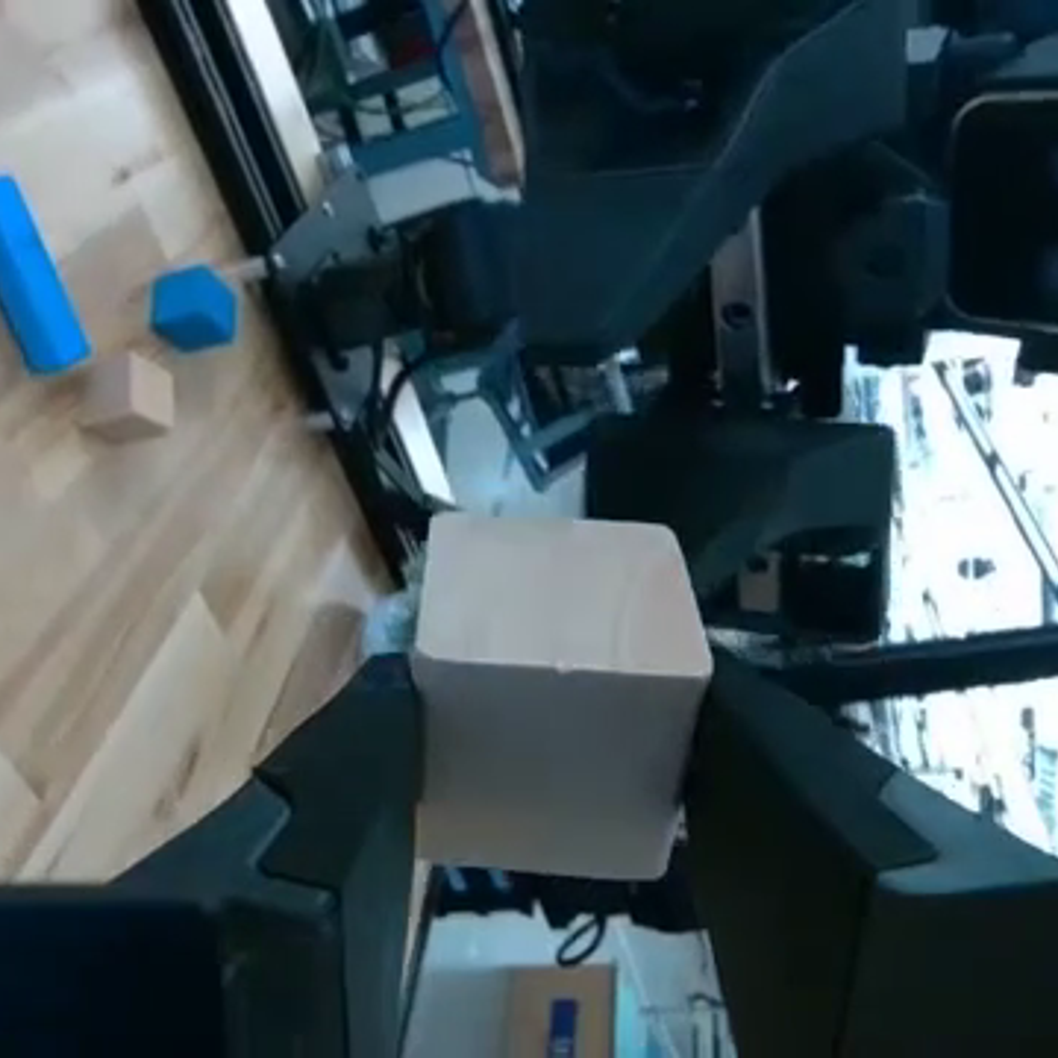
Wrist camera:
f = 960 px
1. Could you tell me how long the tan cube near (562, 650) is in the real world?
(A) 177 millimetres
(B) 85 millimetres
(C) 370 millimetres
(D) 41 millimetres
(D) 41 millimetres
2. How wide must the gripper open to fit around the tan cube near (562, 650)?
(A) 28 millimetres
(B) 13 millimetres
(A) 28 millimetres
